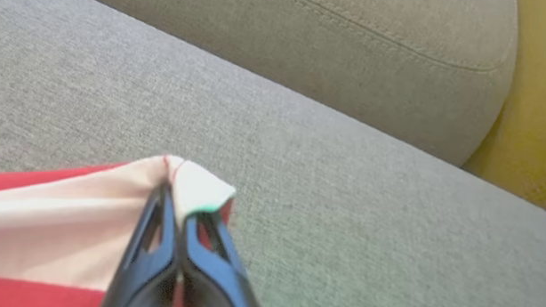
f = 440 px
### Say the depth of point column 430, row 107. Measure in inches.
13.9

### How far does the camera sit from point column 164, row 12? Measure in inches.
12.3

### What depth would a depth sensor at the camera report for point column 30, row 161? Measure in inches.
5.7

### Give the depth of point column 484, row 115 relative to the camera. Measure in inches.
14.4

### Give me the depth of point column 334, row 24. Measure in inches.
12.7

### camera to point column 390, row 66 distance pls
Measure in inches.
13.2

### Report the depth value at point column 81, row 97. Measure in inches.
6.3

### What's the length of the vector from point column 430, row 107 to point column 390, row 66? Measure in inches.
1.8

